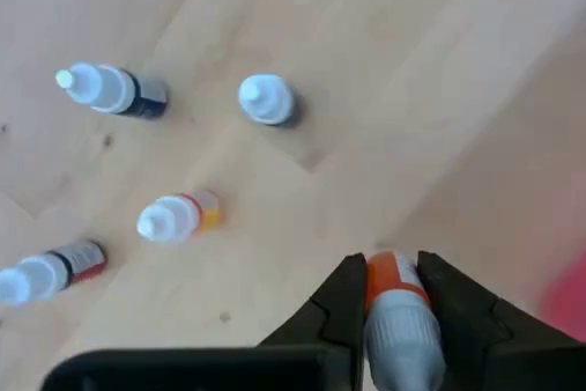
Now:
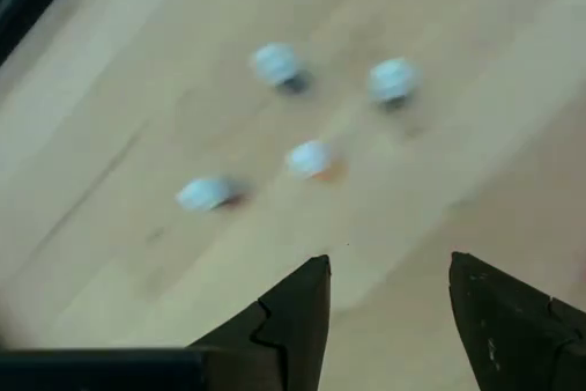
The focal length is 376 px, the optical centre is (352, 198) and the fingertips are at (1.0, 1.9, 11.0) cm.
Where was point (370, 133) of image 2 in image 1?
[257, 157]
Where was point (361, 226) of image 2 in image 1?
[269, 281]
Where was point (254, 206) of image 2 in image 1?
[119, 277]
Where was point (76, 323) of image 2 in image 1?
out of view
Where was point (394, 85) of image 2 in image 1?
[275, 104]
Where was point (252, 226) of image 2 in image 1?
[126, 298]
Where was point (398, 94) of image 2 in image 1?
[282, 117]
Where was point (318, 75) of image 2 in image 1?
[176, 90]
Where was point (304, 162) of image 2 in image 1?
[173, 216]
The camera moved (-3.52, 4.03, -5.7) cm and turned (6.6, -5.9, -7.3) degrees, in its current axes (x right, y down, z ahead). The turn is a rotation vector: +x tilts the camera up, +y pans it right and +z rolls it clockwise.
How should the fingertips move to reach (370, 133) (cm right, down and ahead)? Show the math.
Match in image 1: (257, 157)
Lens distortion: small
With the camera's turn undone = (257, 157) rotated by (-6.6, 5.9, 7.3) degrees = (301, 192)
Disparity in x = 301 - 370 = -69 px
Pixels from centre = 301 - 352 = -51 px
Depth = (focal length · move right - pixels from centre · move ahead) / disparity = (376 · (-3.52) - (-51) · (-5.7)) / (-69) = (-1323.52 - 290.7) / (-69) = -1614.22 / (-69) = 23.4 cm
Right of the camera = (x - centre x) · depth / focal length = (370 - 352) · 23.4 / 376 = 1.1 cm
Down from the camera = (y - centre y) · depth / focal length = (133 - 198) · 23.4 / 376 = -4.0 cm
Offset = (right, down, depth) - fingertips = (1.1, -4.0, 23.4) - (1.0, 1.9, 11.0) = (0.1, -5.9, 12.4) cm
Is that point where the fingertips would close? no
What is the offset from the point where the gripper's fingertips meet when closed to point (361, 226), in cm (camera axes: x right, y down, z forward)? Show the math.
Match in image 1: (269, 281)
Lens distortion: small
With the camera's turn undone = (269, 281) rotated by (-6.6, 5.9, 7.3) degrees = (294, 317)
Disparity in y = 317 - 226 = 91 px
Pixels from centre = 317 - 198 = 119 px
Depth = (focal length · move down - pixels from centre · move ahead) / disparity = (376 · 4.03 - 119 · (-5.7)) / 91 = (1515.28 - (-678.3)) / 91 = 2193.58 / 91 = 24.1 cm
Right of the camera = (x - centre x) · depth / focal length = (361 - 352) · 24.1 / 376 = 0.6 cm
Down from the camera = (y - centre y) · depth / focal length = (226 - 198) · 24.1 / 376 = 1.8 cm
Offset = (right, down, depth) - fingertips = (0.6, 1.8, 24.1) - (1.0, 1.9, 11.0) = (-0.4, -0.1, 13.1) cm
Is that point where the fingertips would close? no
